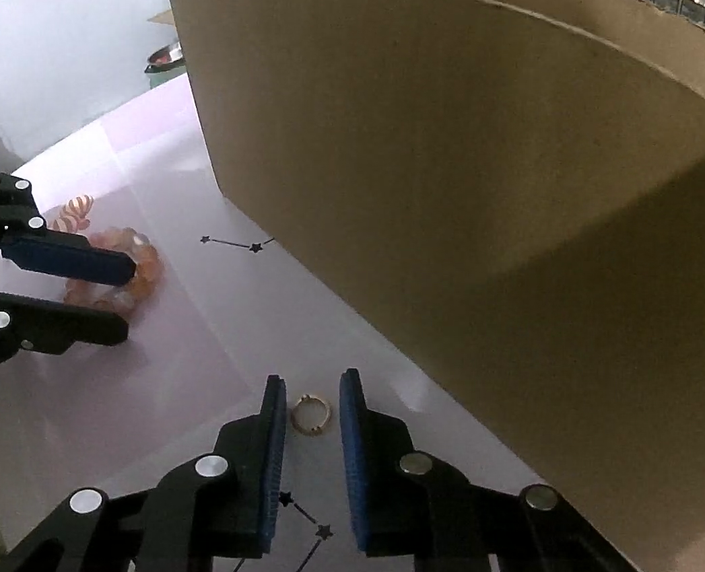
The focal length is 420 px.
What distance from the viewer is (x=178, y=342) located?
0.160m

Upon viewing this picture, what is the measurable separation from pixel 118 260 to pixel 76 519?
0.139 meters

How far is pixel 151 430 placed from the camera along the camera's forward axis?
135 mm

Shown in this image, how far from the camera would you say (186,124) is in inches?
10.88

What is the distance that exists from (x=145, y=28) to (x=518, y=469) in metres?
1.598

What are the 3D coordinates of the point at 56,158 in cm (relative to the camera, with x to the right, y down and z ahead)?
(-24.2, -10.8, 26.7)

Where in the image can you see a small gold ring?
(310, 414)

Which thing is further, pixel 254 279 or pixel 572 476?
pixel 254 279

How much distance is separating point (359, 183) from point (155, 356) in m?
0.109

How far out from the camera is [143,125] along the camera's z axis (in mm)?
283

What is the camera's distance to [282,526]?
11.6cm

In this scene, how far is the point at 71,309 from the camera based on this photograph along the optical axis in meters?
0.139

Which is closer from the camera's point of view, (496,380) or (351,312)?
(496,380)

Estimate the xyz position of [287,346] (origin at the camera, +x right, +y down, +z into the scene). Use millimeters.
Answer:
(-25, 23, 159)

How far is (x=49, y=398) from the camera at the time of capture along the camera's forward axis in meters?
0.141

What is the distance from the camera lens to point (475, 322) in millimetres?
110

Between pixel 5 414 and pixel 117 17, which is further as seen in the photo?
pixel 117 17

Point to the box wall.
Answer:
(516, 212)
